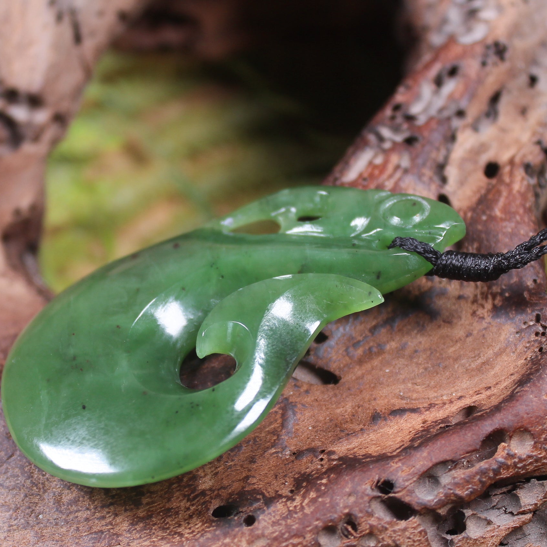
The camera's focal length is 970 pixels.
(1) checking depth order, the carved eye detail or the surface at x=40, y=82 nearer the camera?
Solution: carved eye detail
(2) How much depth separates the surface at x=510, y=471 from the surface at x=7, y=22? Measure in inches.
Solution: 1.8
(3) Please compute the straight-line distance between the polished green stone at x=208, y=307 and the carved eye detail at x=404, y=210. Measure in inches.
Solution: 1.0
